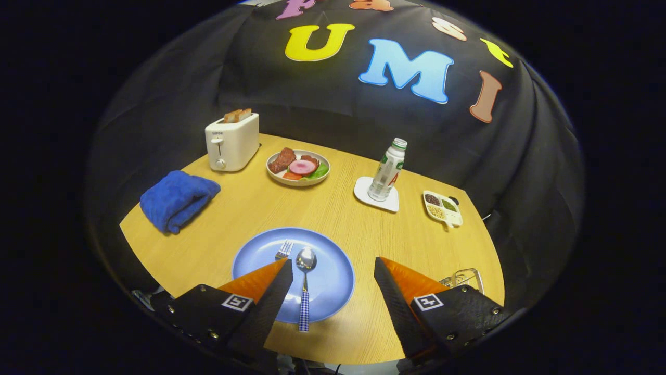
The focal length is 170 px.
Input: What's the distance from my viewpoint to the fork @ column 284, row 250 (millimeters)?
Output: ~280 millimeters.
Input: Which of the blue plate @ column 333, row 281 and the spot at column 306, row 146 is the camera farther from?
Output: The spot at column 306, row 146.
Input: Estimate the camera's range to the bottle @ column 387, row 171. (Unit: millimeters)
Output: ~441 millimeters.
Input: Which is further into the scene, the spot at column 478, row 230 or the spoon @ column 305, row 284?
Output: The spot at column 478, row 230.
Input: Straight-line distance, the white toaster @ column 232, row 141 to the bottle @ column 387, row 171 (millimeters)?
Output: ~445 millimeters.
Input: Between the white toaster @ column 232, row 141 and the spot at column 290, row 166, which is further from where the shot was taken?
Output: The spot at column 290, row 166.
Input: What's the distance to the spot at column 222, row 293 from the camera position (millimeters)?
Output: ~65 millimeters.
Input: Distance between the blue plate @ column 333, row 281 and the spot at column 386, row 160 please
(Unit: millimeters)
Output: ~351 millimeters.
